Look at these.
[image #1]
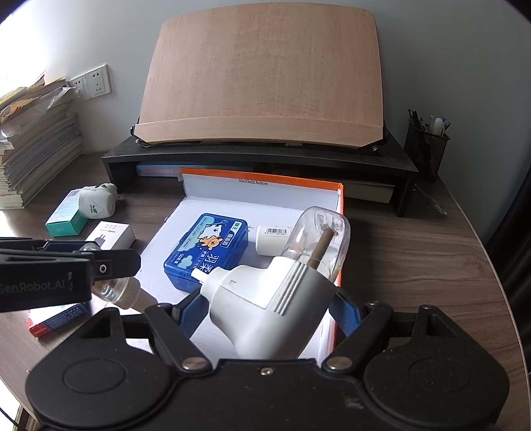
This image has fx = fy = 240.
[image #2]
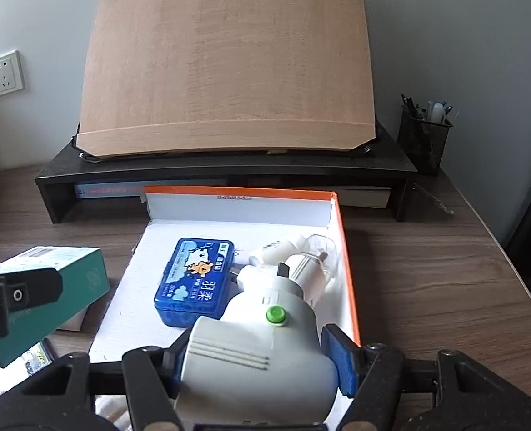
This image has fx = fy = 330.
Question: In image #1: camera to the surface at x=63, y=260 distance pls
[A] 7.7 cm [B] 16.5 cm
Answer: A

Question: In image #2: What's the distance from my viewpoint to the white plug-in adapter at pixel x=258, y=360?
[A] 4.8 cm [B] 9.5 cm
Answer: B

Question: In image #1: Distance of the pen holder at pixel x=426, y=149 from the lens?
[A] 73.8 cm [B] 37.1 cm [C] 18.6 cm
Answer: B

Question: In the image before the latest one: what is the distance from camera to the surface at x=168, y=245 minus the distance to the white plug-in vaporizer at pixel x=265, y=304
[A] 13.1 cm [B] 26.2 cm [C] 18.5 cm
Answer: C

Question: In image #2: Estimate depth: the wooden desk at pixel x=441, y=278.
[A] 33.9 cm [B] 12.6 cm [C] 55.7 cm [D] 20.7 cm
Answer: A

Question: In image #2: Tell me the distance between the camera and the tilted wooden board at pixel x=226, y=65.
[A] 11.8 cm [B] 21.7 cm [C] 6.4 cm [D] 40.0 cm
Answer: D

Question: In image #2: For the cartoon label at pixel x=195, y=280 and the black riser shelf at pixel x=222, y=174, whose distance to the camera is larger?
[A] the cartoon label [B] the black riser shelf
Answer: B

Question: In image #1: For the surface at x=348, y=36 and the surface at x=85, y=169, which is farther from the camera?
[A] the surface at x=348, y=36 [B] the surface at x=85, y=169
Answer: B

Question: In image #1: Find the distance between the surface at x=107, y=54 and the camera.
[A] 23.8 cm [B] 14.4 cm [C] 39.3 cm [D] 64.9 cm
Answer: C

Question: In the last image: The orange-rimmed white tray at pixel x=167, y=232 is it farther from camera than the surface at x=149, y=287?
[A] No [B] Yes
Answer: B

